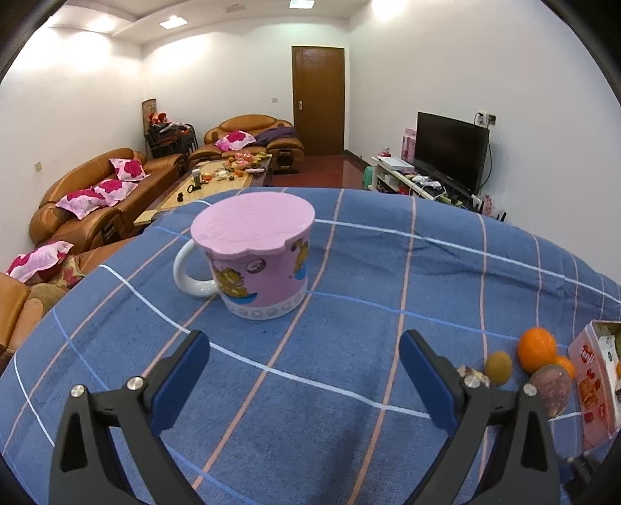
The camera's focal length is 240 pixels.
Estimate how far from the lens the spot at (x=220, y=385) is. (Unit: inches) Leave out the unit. 5.9
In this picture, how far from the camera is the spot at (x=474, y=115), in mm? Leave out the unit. 1074
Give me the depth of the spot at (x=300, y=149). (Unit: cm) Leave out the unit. 284.7
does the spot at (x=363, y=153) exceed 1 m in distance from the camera Yes.
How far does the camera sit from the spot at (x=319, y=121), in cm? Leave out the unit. 354.3
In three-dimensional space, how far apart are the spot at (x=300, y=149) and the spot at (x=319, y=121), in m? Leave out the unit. 1.231
